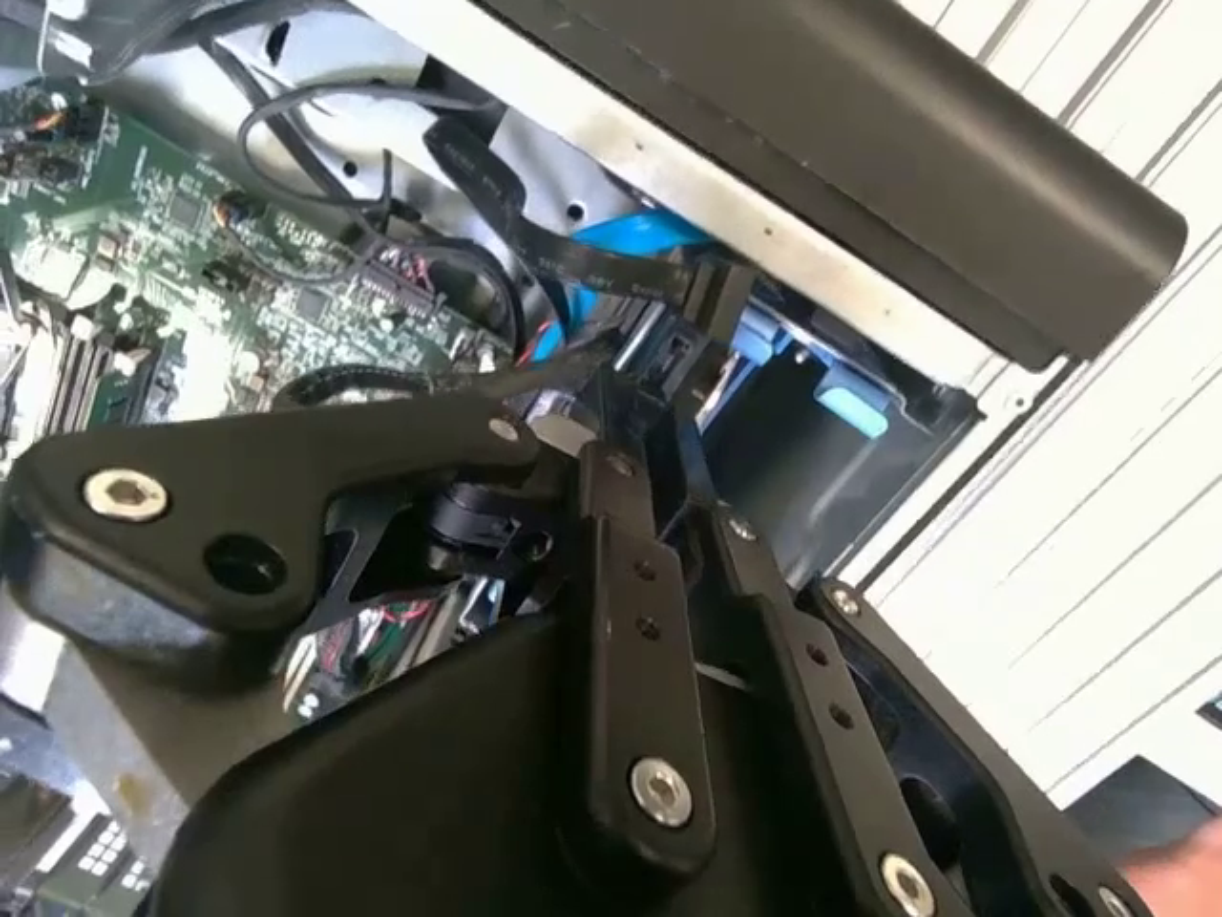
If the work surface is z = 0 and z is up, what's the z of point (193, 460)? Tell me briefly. Its height is 246 millimetres.
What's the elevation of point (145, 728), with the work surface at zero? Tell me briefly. It's 268 millimetres up.
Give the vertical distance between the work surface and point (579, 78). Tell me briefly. It's 164 millimetres up.
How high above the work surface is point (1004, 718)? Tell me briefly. Its height is 0 millimetres.
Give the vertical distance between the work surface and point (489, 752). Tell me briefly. It's 261 millimetres up.
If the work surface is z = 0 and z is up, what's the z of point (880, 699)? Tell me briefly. It's 226 millimetres up.
